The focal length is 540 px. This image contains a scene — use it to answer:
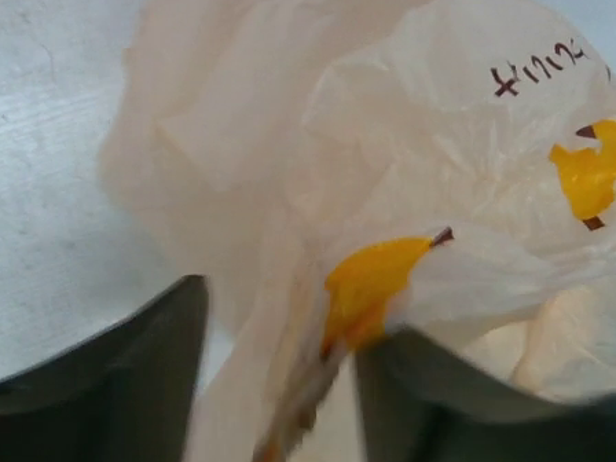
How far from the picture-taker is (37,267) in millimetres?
289

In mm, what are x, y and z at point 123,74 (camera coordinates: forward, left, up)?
(298, 103, 87)

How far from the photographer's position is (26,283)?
287 mm

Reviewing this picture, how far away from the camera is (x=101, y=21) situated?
0.957 ft

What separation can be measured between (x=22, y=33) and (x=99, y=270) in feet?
0.433

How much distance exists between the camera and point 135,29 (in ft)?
0.979

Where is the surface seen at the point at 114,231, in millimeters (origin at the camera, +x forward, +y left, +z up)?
(302, 109, 0)

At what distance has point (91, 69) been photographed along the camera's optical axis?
291mm

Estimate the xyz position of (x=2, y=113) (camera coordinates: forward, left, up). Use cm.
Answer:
(27.7, 16.0, 6.2)

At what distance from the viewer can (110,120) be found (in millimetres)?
297

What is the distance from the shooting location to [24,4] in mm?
277

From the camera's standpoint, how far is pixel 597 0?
424 millimetres

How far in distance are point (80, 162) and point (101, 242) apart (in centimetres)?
4.5

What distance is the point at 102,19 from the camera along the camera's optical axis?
292 millimetres
